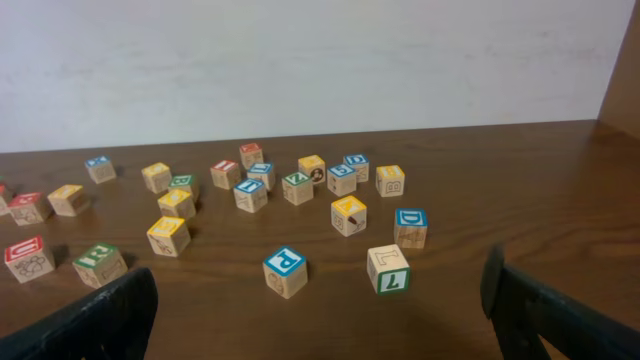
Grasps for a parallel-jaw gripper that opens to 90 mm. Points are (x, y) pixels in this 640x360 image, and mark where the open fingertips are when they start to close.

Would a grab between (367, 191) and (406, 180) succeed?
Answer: Yes

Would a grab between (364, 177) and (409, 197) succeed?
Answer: No

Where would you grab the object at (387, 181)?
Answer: [[370, 188], [407, 184]]

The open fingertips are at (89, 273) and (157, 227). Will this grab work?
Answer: No

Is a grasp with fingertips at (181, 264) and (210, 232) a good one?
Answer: No

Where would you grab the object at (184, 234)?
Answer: [[142, 268], [204, 224]]

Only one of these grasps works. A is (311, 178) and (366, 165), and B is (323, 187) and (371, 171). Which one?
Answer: B

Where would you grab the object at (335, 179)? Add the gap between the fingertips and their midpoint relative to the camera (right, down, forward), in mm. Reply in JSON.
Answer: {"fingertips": [[320, 188], [376, 173]], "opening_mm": 89, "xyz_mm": [46, 4, 457]}

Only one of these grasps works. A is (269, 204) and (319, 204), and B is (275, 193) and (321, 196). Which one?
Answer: B

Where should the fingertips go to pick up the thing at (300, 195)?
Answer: [[274, 192], [322, 194]]

